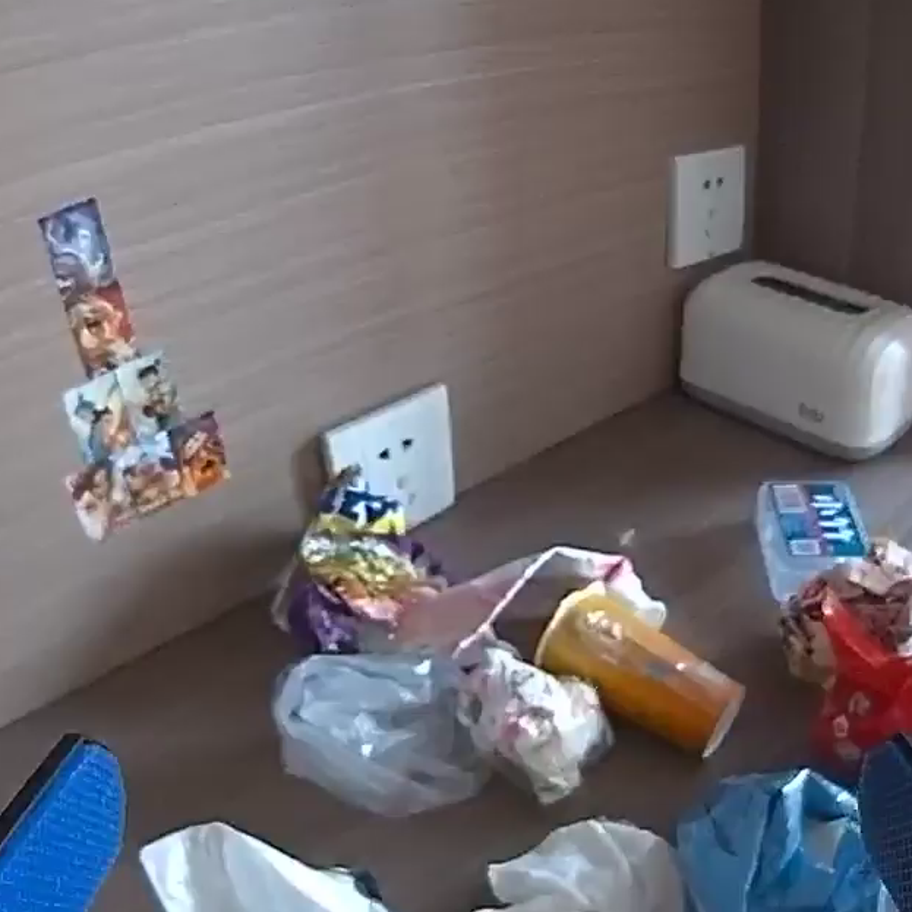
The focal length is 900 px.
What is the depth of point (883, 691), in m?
0.334
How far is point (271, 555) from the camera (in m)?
0.496
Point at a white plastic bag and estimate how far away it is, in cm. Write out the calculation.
Position in the image: (372, 726)
Edges: (280, 739), (466, 731)
Span in the image = sqrt((466 - 280)^2 + (739 - 731)^2) = 186 px
True span ≈ 7.8 cm
Distance from the camera = focal length * true span / span in the image = 900 * 7.8 / 186 = 37.7 cm
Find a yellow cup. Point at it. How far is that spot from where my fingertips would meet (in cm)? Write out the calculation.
Where the fingertips would meet: at (482, 737), depth ≈ 13.1 cm
Yellow cup: at (599, 641), depth ≈ 38.9 cm
Forward = object depth - fingertip depth = 38.9 - 13.1 = 25.8 cm
Right of the fingertips ≈ 5.1 cm
Down from the fingertips ≈ 2.6 cm
Straight-line distance = sqrt(forward^2 + right^2 + down^2) = sqrt(25.8^2 + 5.1^2 + 2.6^2) = 26.4 cm
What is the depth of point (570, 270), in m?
0.560
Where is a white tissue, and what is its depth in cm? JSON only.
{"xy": [592, 899], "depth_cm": 29.6}
